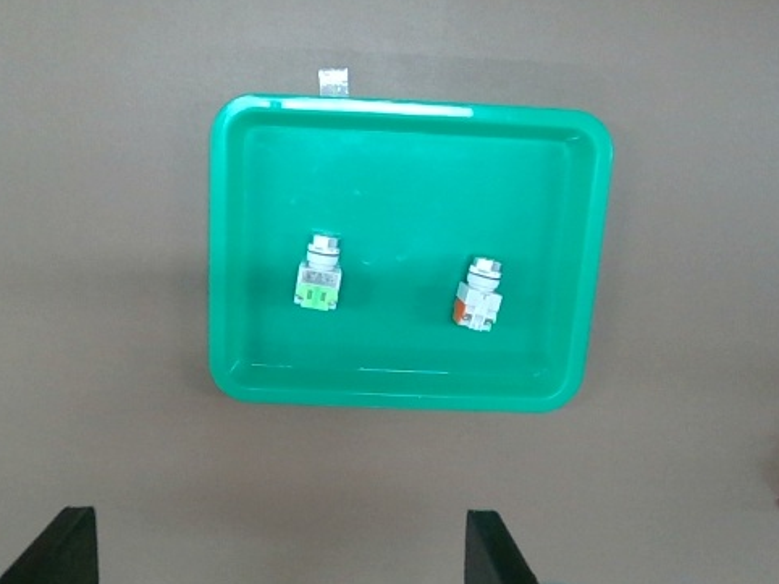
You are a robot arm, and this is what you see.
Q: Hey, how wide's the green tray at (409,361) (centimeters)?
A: For the green tray at (409,361), the width is 33.4 centimeters.
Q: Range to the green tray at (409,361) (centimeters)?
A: The depth of the green tray at (409,361) is 58.2 centimeters.
